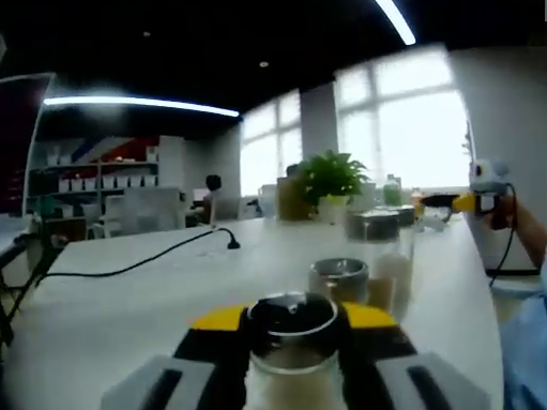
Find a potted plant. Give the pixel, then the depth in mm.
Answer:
[327,178], 1077 mm

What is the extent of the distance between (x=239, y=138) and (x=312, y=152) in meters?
2.094

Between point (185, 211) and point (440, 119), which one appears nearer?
point (440, 119)

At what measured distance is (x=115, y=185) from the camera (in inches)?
153.95

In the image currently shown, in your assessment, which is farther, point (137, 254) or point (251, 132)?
point (251, 132)

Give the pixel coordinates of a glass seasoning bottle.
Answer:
(291,382)

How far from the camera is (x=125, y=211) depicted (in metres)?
1.320

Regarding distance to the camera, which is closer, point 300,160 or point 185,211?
point 185,211

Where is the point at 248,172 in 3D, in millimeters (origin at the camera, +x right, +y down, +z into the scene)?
(-504, -650, 4494)

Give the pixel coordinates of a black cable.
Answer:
(137,264)

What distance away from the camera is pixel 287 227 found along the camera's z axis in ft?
3.272

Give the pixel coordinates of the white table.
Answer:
(107, 323)

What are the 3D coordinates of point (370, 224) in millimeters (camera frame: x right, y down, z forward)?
(87, 17, 186)

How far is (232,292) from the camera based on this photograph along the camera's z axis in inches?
12.70

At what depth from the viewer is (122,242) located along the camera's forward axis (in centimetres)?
73.9

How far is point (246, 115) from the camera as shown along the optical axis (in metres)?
4.476

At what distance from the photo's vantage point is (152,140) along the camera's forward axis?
4.639 meters

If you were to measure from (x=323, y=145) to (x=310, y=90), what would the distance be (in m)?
0.959

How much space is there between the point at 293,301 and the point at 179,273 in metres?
0.370

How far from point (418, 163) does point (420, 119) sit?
1.727 ft

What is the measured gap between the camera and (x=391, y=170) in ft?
7.765
